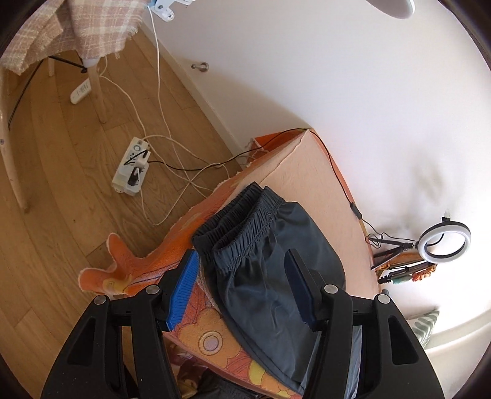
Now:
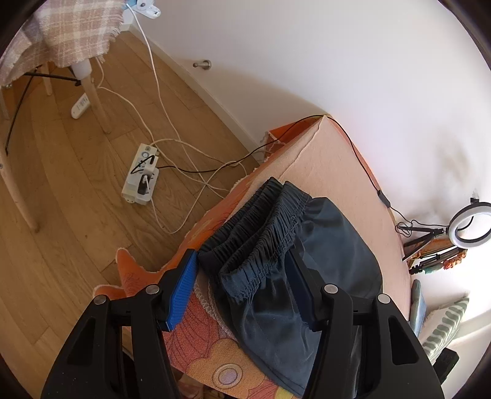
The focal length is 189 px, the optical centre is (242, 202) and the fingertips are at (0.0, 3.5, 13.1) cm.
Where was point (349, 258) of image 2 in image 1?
[314, 255]
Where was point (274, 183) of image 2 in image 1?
[256, 187]
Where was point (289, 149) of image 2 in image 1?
[271, 159]
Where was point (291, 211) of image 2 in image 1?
[268, 210]
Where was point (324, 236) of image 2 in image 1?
[293, 233]
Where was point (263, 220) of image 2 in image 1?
[245, 215]
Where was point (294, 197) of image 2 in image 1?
[271, 199]
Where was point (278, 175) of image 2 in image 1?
[259, 180]
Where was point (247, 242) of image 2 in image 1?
[231, 231]
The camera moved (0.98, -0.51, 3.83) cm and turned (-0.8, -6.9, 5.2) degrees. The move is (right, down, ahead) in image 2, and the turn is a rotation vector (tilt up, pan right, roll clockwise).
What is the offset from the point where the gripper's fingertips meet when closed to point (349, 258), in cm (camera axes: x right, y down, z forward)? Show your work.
Same point in image 1: (314, 255)
Lens distortion: too large to triangulate
Depth ≈ 17.0 cm
Right of the camera ≈ 11.3 cm
Down from the camera ≈ 5.9 cm
Offset = (right, down, depth) - fingertips = (11.3, 5.9, 17.0) - (0.0, 3.5, 13.1) = (11.3, 2.4, 3.9) cm
Between the fingers? no
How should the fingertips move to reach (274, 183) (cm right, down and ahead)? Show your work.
Same point in image 1: (256, 187)
Lens distortion: small
Corrected for the turn = (256, 187) rotated by (0.8, 6.9, -5.2) degrees = (278, 182)
Parallax in x = 278 - 274 = 4 px, too small to triangulate
Depth ≈ 15.9 cm
Right of the camera = (x - centre x) * depth / focal length = (274 - 242) * 15.9 / 189 = 2.7 cm
Down from the camera = (y - centre y) * depth / focal length = (183 - 202) * 15.9 / 189 = -1.6 cm
Offset = (right, down, depth) - fingertips = (2.7, -1.6, 15.9) - (0.0, 3.5, 13.1) = (2.7, -5.1, 2.8) cm
Between the fingers? no
